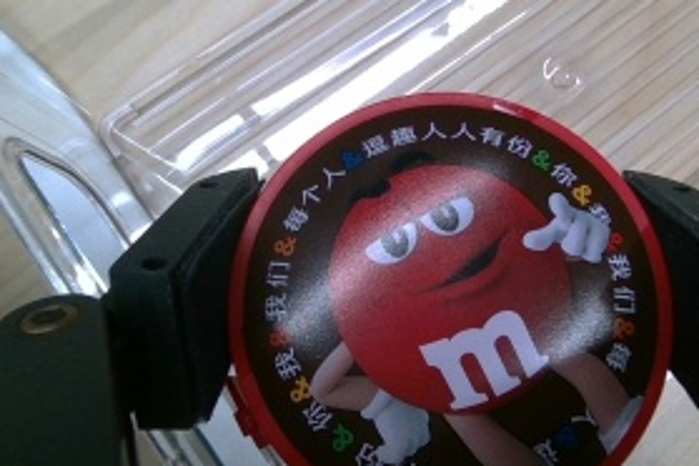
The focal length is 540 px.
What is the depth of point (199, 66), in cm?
17.2
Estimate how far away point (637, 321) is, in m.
0.08
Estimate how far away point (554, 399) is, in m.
0.08
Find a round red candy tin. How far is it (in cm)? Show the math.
Location: (449, 294)
Edges: (231, 299), (667, 299)
Size in pixels = 667 - 231 = 436 px
True size ≈ 6.6 cm
Depth = focal length · true size / size in pixels = 540 · 6.6 / 436 = 8.2 cm
